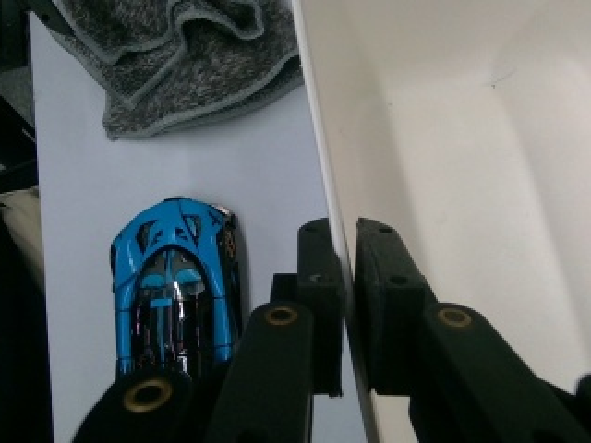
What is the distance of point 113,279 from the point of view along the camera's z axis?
22.2cm

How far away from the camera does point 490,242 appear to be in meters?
0.216

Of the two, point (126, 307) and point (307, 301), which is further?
point (126, 307)

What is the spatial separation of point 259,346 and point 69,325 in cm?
22.4

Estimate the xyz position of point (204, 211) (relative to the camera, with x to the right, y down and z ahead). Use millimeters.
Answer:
(-52, -6, 229)

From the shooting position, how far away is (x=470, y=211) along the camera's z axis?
0.222 m

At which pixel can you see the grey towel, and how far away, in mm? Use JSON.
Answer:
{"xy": [181, 59], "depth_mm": 244}

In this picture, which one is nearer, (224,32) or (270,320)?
(270,320)

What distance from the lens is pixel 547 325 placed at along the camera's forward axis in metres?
0.202

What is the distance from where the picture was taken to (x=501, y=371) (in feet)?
0.188

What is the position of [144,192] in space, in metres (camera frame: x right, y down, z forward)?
(-0.095, -0.018, 0.257)

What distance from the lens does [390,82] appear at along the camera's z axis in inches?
9.47

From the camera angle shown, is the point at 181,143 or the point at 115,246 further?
the point at 181,143

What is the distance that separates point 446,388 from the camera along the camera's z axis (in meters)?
0.060

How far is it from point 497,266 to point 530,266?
0.018 meters

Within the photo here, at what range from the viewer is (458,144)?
0.773 ft

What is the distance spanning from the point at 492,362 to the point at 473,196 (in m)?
0.184

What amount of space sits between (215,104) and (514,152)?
6.98 inches
